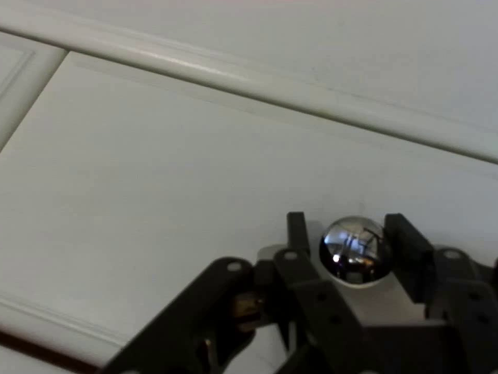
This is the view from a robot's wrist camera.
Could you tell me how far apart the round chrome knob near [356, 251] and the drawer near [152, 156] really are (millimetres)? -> 111 millimetres.
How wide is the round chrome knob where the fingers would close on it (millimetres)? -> 28 millimetres.
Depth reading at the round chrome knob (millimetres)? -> 158 millimetres.
